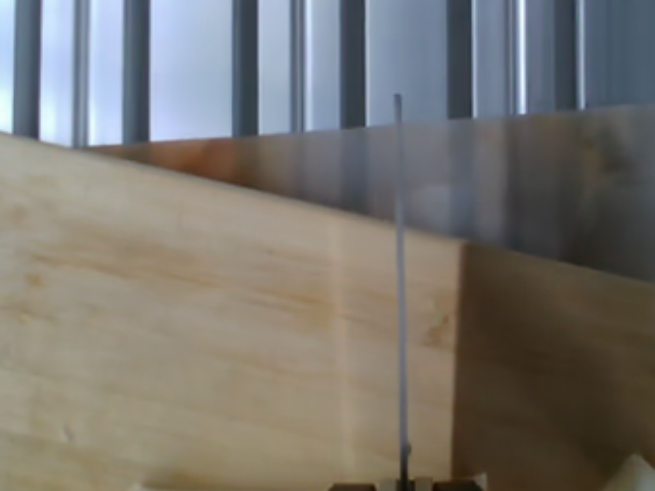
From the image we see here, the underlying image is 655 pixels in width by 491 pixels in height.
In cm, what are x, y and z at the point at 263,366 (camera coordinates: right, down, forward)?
(-2.2, 4.1, 30.3)

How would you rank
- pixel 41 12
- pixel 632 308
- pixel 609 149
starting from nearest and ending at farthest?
pixel 632 308 < pixel 609 149 < pixel 41 12

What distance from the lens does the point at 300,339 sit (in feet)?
0.991

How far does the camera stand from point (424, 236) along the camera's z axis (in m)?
0.302

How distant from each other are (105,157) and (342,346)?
0.105 metres

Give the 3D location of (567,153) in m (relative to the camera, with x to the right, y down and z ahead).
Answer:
(0.088, -0.034, 0.314)

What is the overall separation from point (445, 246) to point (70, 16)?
163 mm

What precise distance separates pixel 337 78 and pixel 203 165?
2.31 inches

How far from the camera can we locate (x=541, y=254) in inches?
12.31

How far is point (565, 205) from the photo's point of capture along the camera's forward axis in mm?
313

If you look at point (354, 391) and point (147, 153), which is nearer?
point (354, 391)

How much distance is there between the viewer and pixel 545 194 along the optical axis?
31.4 centimetres

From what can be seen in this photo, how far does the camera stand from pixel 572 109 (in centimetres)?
31.7

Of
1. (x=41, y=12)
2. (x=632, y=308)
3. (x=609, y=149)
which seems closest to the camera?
(x=632, y=308)

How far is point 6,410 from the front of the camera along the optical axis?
310 millimetres

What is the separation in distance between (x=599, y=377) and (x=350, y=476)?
0.092 meters

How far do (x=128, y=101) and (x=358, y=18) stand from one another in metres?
0.090

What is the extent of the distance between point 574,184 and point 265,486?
0.502 ft

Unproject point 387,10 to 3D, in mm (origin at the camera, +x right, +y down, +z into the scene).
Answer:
(22, -88, 326)

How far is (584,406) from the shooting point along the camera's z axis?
0.958ft

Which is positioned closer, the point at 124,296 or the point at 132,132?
the point at 124,296

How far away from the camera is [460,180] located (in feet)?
1.041

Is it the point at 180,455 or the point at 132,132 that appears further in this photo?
the point at 132,132
